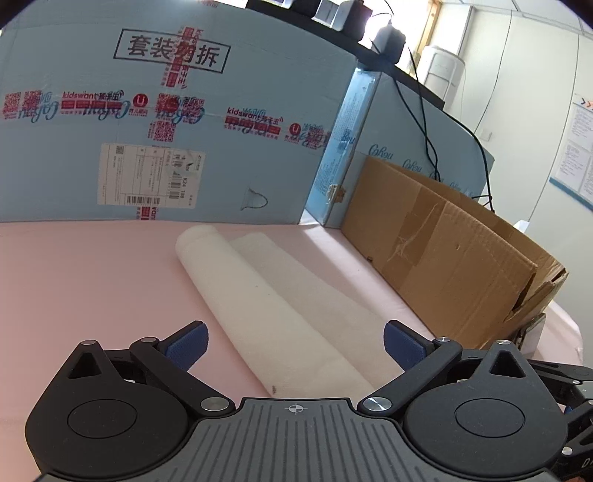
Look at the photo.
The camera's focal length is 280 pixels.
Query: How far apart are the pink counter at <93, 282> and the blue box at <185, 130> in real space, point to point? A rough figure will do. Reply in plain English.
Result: About 0.19 m.
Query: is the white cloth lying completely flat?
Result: no, one side of it is rolled or folded over.
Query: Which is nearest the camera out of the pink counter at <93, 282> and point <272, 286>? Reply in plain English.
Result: The closer one is the pink counter at <93, 282>.
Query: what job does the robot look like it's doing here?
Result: folding or rolling a cloth
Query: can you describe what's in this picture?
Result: a black gripper with blue pads faces a partly rolled or folded white cloth on a pink surface, with big light blue boxes and a brown cardboard box behind it.
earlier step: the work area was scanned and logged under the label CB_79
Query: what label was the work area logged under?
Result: it was logged under CB_79.
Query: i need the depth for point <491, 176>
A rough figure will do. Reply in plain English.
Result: 1.62 m from the camera.
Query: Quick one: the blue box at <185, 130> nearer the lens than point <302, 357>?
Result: No
